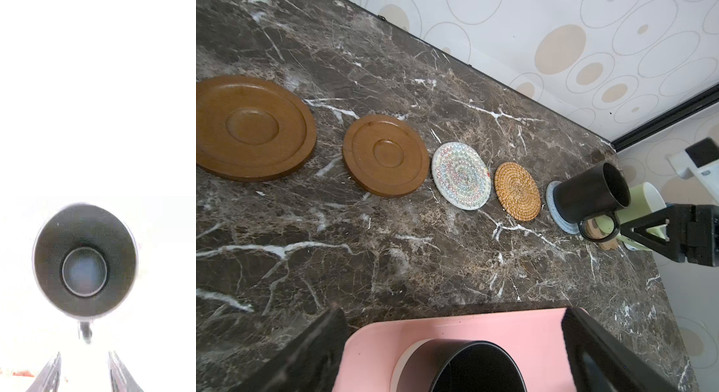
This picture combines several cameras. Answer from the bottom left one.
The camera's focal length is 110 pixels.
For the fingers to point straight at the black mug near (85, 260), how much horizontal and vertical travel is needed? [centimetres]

right by 0.3cm, up by 5.2cm

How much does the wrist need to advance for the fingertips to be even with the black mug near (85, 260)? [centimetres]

11.7cm

